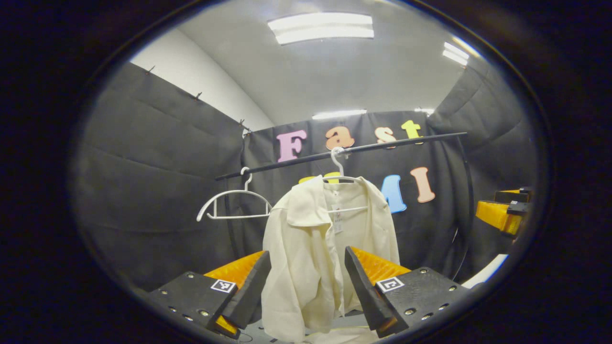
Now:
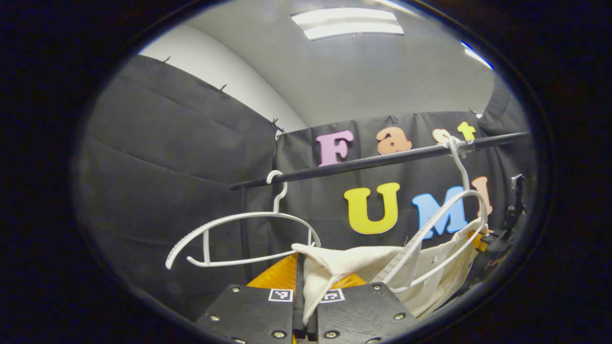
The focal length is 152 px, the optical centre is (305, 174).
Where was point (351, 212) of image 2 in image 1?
hidden
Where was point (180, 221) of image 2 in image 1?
[176, 209]
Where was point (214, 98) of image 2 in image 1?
[192, 105]
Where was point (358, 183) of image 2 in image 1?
[309, 172]
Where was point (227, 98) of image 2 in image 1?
[202, 104]
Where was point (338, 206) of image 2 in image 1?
hidden
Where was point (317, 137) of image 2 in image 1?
[277, 136]
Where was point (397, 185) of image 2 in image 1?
[339, 174]
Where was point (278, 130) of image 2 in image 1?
[245, 129]
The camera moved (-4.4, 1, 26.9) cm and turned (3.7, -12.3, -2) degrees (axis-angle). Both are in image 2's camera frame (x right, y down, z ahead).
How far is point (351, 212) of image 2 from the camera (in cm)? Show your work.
Match in image 1: hidden, so can't triangulate
Estimated depth ≈ 81.7 cm
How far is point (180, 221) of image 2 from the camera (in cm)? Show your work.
Match in image 1: (176, 209)
Lens distortion: too large to triangulate
Estimated depth ≈ 47.6 cm
